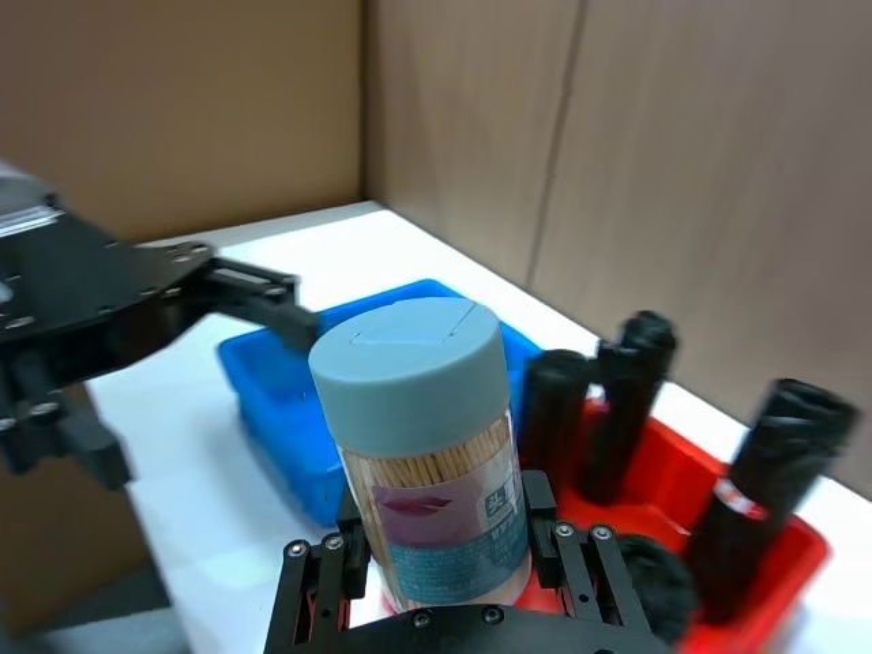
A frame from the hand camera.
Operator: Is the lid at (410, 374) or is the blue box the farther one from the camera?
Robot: blue box
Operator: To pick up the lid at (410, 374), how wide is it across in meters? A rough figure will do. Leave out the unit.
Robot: 0.04
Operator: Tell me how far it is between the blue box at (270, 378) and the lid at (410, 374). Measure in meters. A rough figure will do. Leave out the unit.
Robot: 0.40
